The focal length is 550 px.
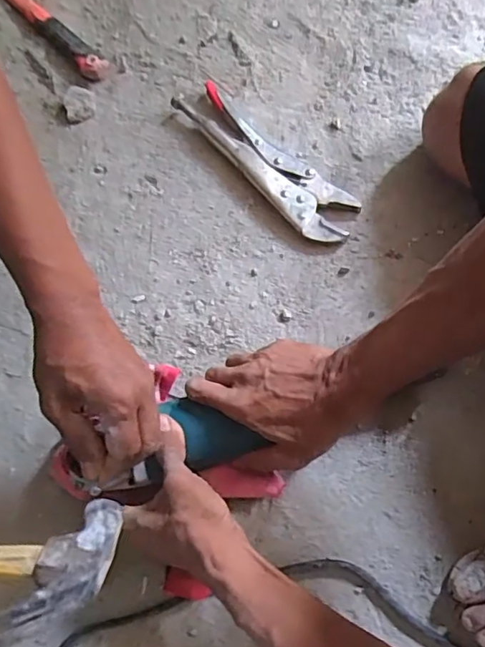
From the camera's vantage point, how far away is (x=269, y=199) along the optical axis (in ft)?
1.84

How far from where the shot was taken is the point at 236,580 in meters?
0.36

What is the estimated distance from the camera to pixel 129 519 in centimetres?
41.8

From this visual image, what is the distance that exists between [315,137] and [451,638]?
494 millimetres

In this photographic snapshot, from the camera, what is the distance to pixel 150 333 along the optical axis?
545 mm

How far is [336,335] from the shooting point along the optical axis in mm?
513

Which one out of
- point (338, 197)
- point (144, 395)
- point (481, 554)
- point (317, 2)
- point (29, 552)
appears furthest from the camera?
point (317, 2)

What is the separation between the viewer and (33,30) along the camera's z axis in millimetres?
665

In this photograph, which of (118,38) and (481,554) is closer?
(481,554)

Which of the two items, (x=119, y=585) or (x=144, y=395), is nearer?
(x=144, y=395)

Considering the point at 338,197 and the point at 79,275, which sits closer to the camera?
the point at 79,275

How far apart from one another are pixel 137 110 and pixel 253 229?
19.3 cm

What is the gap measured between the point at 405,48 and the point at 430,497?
47.7cm

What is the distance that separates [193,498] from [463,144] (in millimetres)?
371

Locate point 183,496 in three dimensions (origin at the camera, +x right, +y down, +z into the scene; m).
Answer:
(-0.041, 0.125, 0.396)

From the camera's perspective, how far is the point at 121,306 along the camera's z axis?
1.830 ft

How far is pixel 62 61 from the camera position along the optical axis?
0.65 metres

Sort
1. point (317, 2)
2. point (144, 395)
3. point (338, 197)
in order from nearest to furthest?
point (144, 395)
point (338, 197)
point (317, 2)

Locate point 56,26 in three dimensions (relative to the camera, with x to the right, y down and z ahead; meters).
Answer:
(-0.201, -0.325, 0.654)

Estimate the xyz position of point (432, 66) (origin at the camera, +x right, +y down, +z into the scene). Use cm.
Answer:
(20.7, -27.7, 59.7)

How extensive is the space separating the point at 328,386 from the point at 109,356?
155 millimetres

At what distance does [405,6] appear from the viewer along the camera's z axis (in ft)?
2.06

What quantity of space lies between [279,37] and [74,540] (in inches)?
21.91
